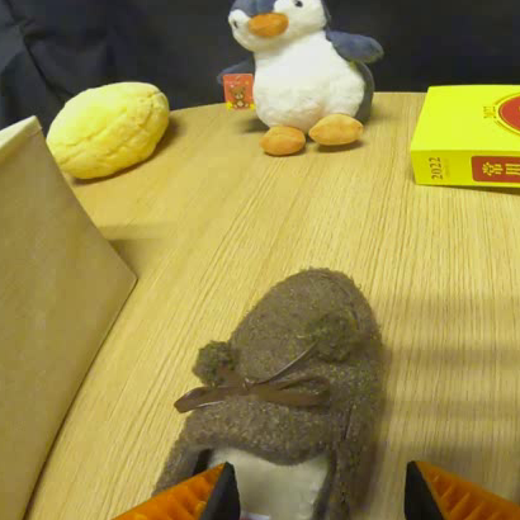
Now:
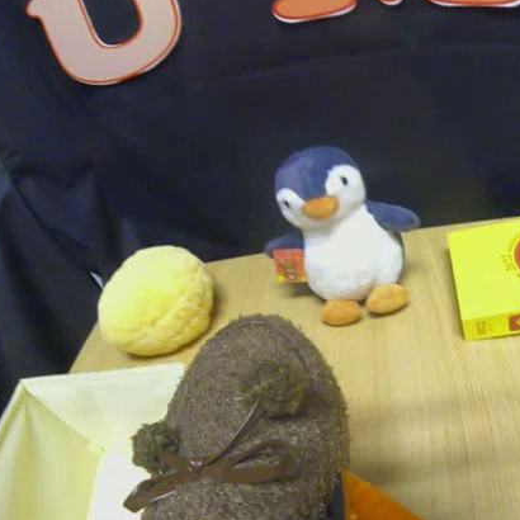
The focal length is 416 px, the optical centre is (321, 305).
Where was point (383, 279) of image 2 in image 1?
[334, 107]
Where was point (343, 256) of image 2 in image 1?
[289, 77]
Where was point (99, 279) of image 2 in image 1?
hidden
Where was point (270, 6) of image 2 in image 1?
out of view
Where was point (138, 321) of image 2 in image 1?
[77, 136]
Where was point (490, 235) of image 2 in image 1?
[477, 91]
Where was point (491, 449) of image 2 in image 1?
[400, 308]
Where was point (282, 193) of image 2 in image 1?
[232, 14]
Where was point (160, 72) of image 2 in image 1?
out of view
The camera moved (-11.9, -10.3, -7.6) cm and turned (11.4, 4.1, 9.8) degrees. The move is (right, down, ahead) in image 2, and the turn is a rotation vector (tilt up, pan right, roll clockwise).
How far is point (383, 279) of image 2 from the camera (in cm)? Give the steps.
Same point in image 1: (334, 107)
Lens distortion: too large to triangulate
Depth by eye ≈ 49.2 cm
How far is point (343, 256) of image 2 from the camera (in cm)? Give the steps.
Same point in image 1: (289, 77)
Lens distortion: too large to triangulate
Depth by eye ≈ 47.6 cm
